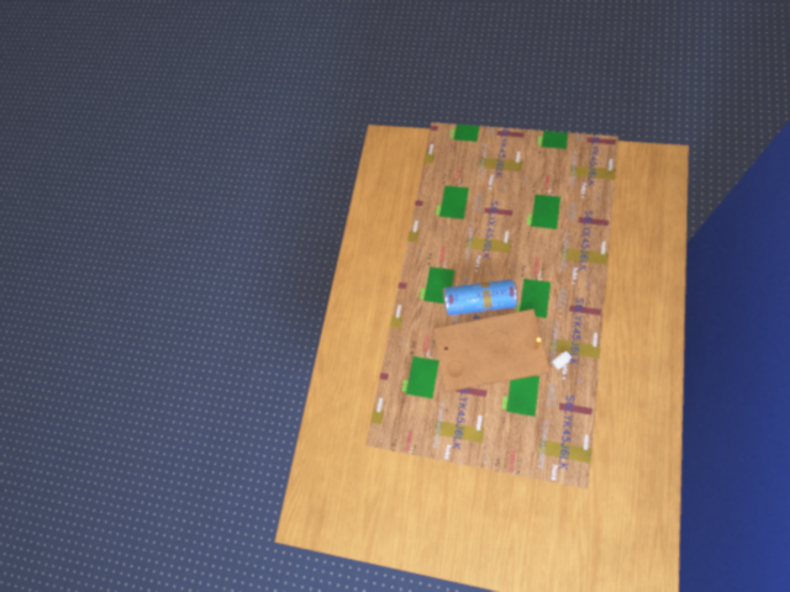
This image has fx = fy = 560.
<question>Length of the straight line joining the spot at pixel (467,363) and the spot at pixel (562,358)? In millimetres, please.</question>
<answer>170</answer>
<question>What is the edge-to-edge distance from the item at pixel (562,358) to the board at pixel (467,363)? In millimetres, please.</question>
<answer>8</answer>
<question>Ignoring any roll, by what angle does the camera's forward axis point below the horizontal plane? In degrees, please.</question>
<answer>69</answer>
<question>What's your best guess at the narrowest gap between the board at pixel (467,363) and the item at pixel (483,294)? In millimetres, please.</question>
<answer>10</answer>
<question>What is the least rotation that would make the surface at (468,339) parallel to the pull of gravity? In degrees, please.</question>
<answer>90</answer>
